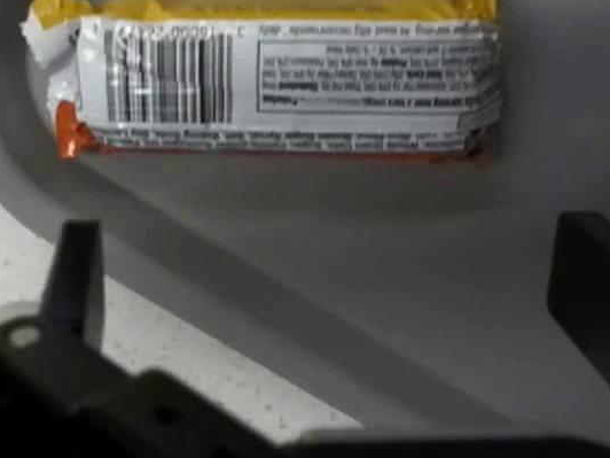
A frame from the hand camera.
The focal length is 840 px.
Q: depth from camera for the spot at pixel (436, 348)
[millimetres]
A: around 272 mm
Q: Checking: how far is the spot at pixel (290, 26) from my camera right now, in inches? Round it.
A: around 8 in
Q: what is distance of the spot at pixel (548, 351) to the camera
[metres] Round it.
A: around 0.27 m
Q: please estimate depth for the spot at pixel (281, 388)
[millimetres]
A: around 278 mm
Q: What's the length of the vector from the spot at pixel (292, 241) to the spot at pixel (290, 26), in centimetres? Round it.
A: around 7 cm
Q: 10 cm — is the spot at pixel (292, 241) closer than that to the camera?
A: no
